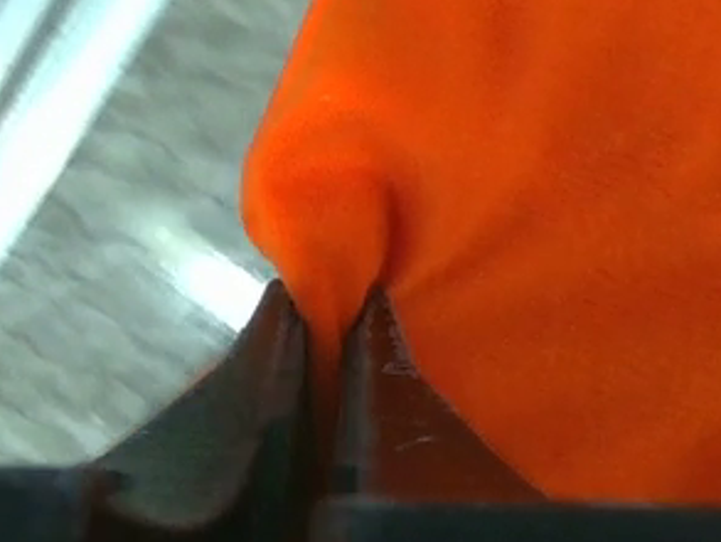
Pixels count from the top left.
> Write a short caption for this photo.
Gripper pinching orange fabric
> How far is the orange t-shirt at 702,89 from me, looking through this camera? (in centimeters)
The orange t-shirt at 702,89 sits 14.9 cm from the camera.
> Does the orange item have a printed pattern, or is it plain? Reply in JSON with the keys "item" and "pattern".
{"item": "orange item", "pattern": "plain"}
> Which is farther away in this picture, the spot at pixel 338,112 or the spot at pixel 183,237?
From the camera's viewpoint, the farther of the spot at pixel 338,112 and the spot at pixel 183,237 is the spot at pixel 183,237.
> Could you estimate how far the spot at pixel 589,193 is from the camera? (in centimeters)
The spot at pixel 589,193 has a depth from the camera of 15.4 cm.
> Does the spot at pixel 178,178 fall at a range of less than 13 cm from the camera? Yes or no?
No
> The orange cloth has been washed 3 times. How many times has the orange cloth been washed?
The orange cloth has been washed 3 times.
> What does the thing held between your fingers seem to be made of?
Soft fabric
